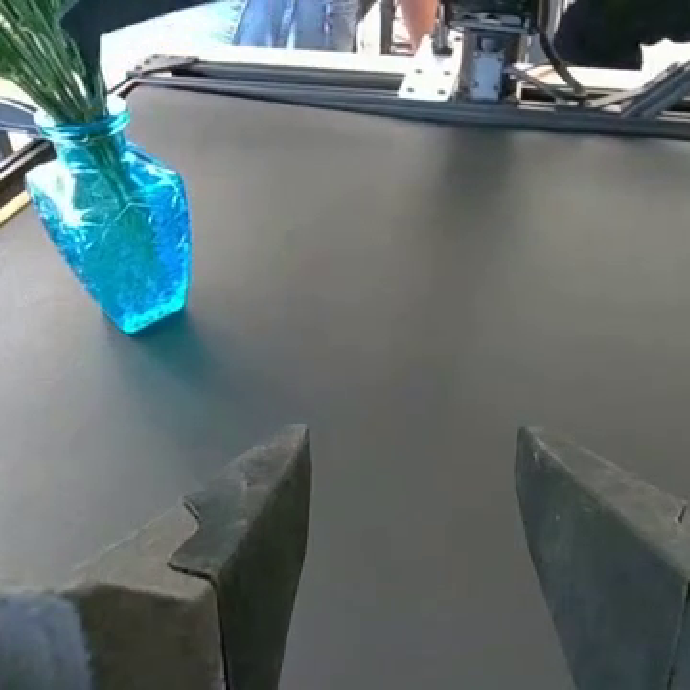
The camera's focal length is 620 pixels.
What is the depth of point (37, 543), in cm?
28.4
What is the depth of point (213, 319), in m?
0.402
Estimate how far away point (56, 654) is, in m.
0.035
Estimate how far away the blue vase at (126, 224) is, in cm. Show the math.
Physical span ≈ 12.7 cm
Endpoints: (63, 125), (181, 309)
Apparent span = sqrt((181 - 63)^2 + (309 - 125)^2) = 219 px
Distance from the camera = focal length * physical span / apparent span = 620 * 12.7 / 219 = 36.0 cm
